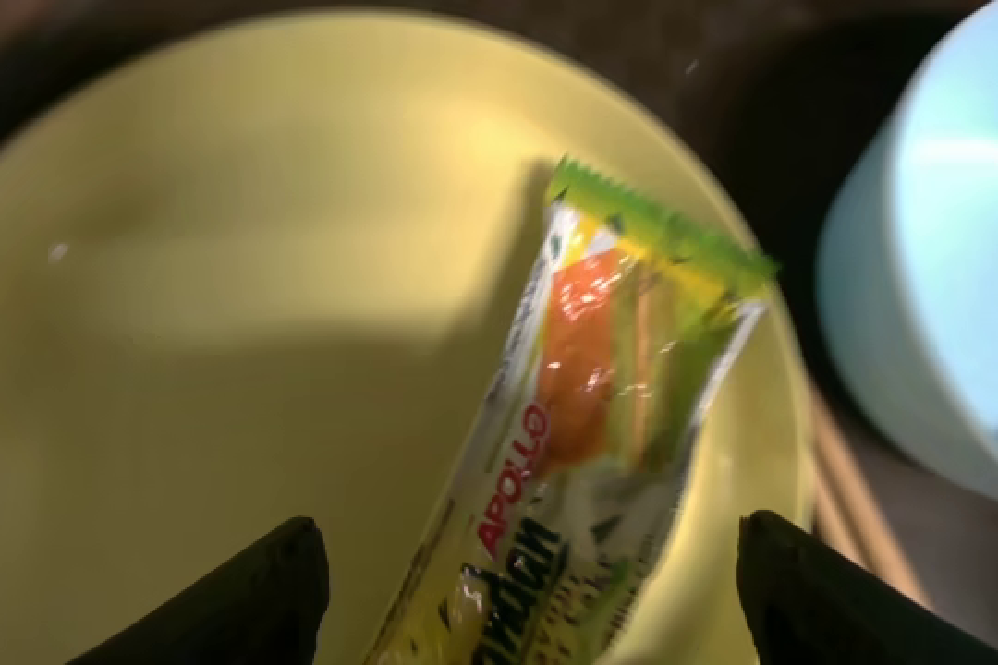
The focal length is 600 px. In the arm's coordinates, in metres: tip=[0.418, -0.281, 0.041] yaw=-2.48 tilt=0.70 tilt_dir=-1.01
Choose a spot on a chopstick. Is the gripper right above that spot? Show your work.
Chopstick: at (856, 529)
Spot straight below the gripper: (508, 532)
Error right in the picture ≈ 0.083 m
Error up in the picture ≈ 0.000 m
Picture right, in the arm's axes = (cos(yaw), sin(yaw)) = (cos(-2.48), sin(-2.48)) = (-0.789, -0.614)
Picture up, in the arm's axes = (-sin(yaw), cos(yaw)) = (0.614, -0.789)
Move = error right × picture right + error up × picture up = 0.083 × (-0.789, -0.614) + 0.000 × (0.614, -0.789) = (-0.065, -0.051) m
Target = tip + move = (0.418, -0.281) + (-0.065, -0.051) = (0.353, -0.332) m
Distance to move = √((-0.065)² + (-0.051)²) = 0.083 m
Lined up (within 0.02 m)? 0.083 ≥ 0.02, so no
